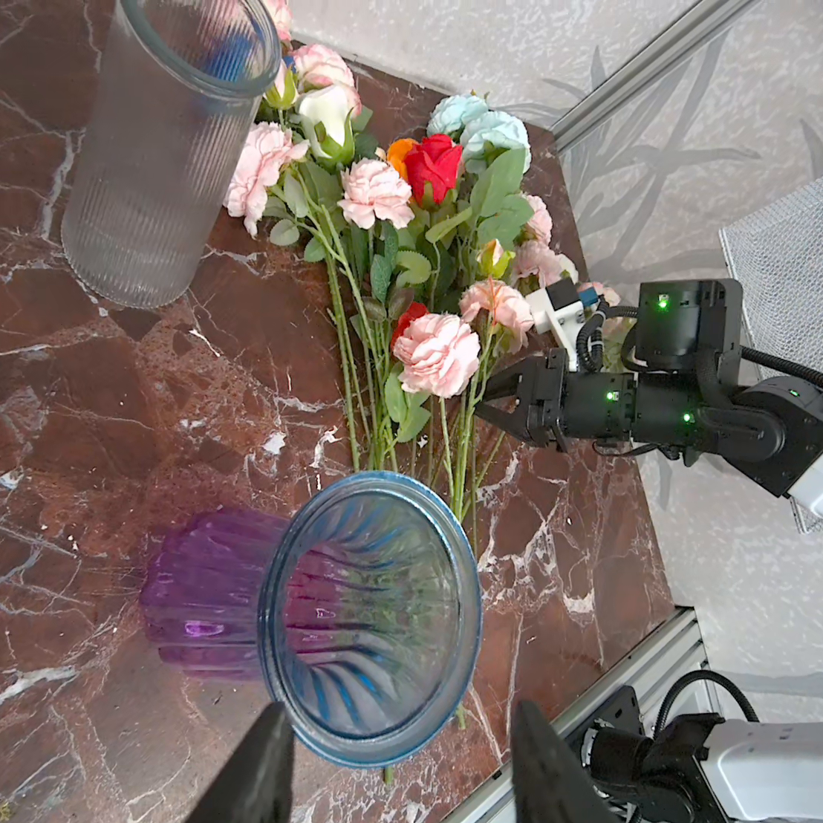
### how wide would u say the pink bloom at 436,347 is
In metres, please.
about 0.073 m

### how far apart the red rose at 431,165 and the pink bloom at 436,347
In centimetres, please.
about 17.6 cm

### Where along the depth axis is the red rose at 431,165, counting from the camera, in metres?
about 0.465 m

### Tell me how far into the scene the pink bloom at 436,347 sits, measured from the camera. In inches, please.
about 16.3 in

